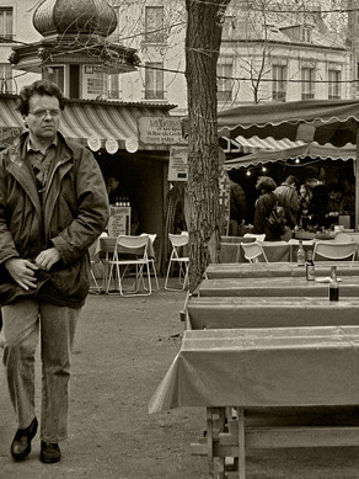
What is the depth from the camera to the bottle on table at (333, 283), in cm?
700.8
